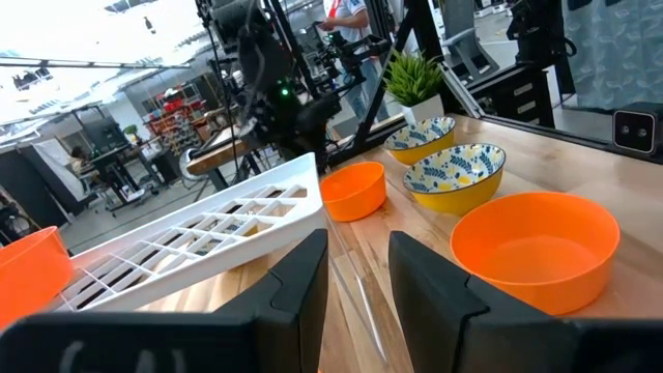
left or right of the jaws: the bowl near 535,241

right

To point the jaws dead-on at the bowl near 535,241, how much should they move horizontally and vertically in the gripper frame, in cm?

right: 18.0, down: 9.9

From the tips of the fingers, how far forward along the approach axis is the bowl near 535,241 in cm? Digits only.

18.5

